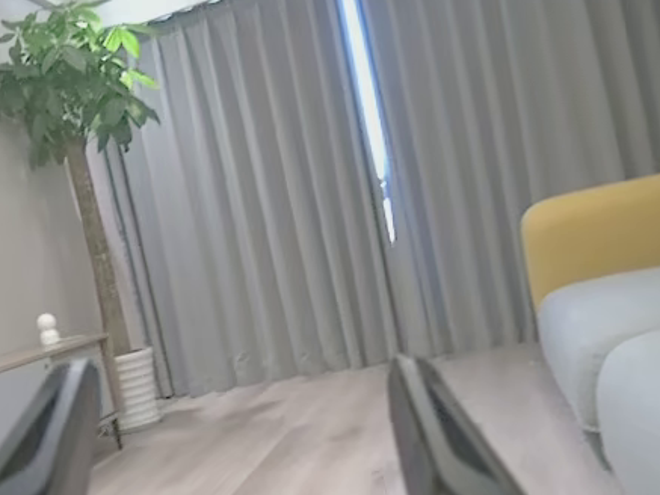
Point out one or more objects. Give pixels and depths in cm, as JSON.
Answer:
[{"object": "leafy potted plant", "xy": [64, 80], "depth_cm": 314.3}]

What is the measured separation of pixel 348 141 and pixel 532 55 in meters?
0.94

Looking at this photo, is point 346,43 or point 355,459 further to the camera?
point 346,43

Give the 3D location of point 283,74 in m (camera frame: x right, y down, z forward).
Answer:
(-0.252, -0.889, 3.922)

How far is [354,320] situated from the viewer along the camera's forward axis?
3.88 metres

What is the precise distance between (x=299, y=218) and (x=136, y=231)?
36.78 inches

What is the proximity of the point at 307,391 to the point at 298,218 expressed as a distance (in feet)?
3.15

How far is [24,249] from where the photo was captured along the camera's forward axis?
3163mm

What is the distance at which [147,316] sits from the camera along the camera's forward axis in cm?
408.3

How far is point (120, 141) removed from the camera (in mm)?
3301

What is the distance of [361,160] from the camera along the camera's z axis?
151.91 inches

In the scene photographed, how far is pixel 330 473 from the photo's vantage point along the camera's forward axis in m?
2.16

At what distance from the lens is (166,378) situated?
13.317 ft

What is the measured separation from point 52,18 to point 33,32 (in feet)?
0.33

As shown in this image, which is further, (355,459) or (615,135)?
(615,135)

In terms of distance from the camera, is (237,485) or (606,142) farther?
(606,142)

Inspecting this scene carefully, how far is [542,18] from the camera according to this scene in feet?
12.13

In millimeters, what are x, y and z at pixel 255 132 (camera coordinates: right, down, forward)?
(-397, -605, 3955)
